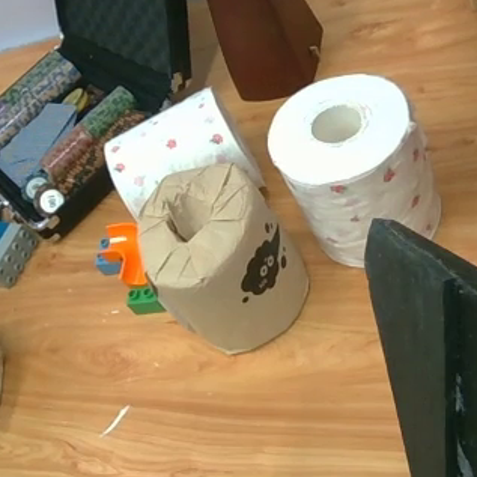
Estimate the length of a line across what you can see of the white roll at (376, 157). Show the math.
Real size ≈ 10.1 cm
Endpoints: (296, 199), (423, 134)
Size in the image = √((423 − 296)² + (199 − 134)²) = 143 px
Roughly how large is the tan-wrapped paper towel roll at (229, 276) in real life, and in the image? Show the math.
Real size ≈ 15.0 cm
Endpoints: (166, 176), (269, 339)
Size in the image = √((269 − 166)² + (339 − 176)²) = 193 px
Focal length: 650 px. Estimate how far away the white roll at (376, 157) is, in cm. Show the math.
Distance = focal length × real size / size in the image = 650 × 10.1 / 143 = 45.9 cm
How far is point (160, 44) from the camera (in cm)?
74.0
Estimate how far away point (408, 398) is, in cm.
11.6
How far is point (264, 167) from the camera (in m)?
0.650
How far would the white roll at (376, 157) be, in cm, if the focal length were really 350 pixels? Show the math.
Distance = focal length × real size / size in the image = 350 × 10.1 / 143 = 24.7 cm
